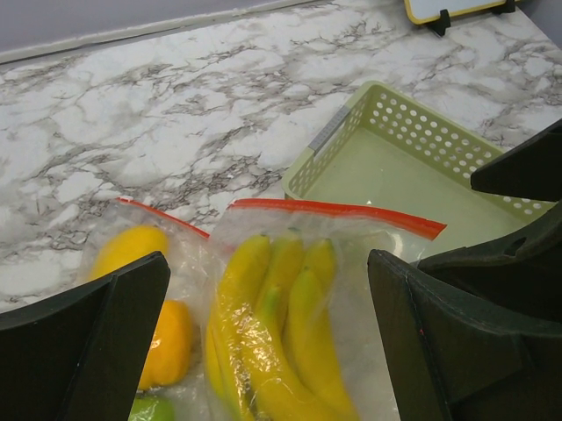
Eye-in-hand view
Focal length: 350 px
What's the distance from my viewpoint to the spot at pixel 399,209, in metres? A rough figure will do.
Its depth is about 0.46 metres.
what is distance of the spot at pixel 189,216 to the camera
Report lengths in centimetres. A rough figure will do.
Depth: 44 centimetres.
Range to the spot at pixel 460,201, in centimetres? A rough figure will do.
About 47 centimetres from the camera.
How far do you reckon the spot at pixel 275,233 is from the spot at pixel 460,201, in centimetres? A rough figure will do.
Best guess: 31 centimetres.
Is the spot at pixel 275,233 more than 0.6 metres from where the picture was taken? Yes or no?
No.
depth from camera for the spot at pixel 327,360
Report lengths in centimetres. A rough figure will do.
About 29 centimetres from the camera.
